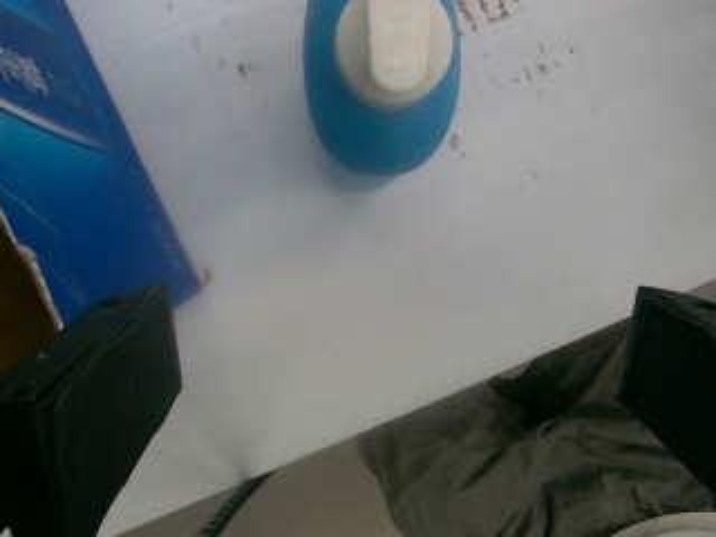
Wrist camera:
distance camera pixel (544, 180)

13.1 in.

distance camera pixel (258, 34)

12.0 in.

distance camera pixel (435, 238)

13.1 in.

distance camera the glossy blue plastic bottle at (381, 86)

5.0 in.

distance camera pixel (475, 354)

13.6 in.

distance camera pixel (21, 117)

7.4 in.

